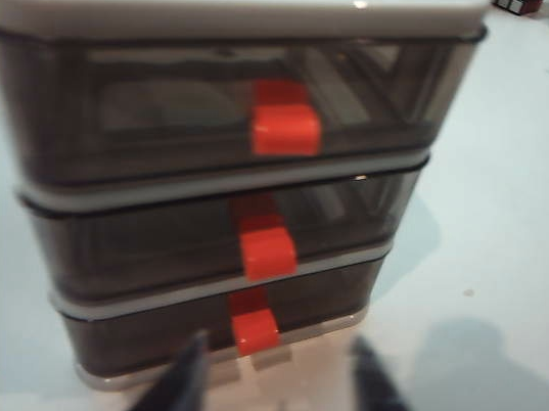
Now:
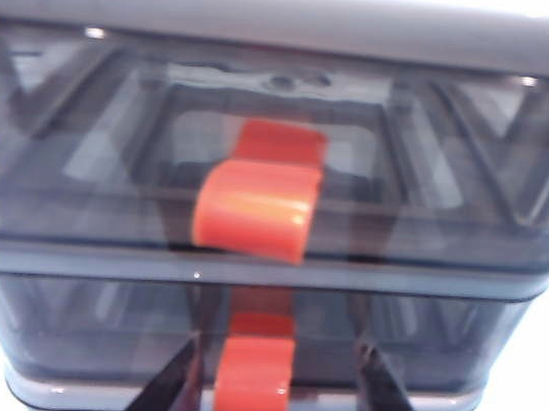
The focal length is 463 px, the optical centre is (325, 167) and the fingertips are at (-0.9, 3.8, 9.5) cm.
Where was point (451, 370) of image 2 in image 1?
[374, 230]
